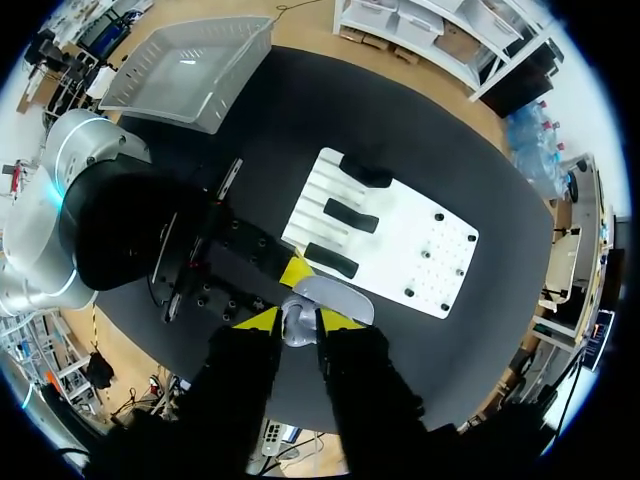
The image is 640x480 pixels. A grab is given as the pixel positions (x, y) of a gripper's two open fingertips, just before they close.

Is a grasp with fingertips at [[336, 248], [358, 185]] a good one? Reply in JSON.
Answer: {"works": false, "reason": "blocked"}

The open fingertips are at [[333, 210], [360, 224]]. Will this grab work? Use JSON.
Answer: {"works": false, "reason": "too_narrow"}

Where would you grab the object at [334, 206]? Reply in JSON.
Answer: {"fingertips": [[341, 231], [354, 202]]}

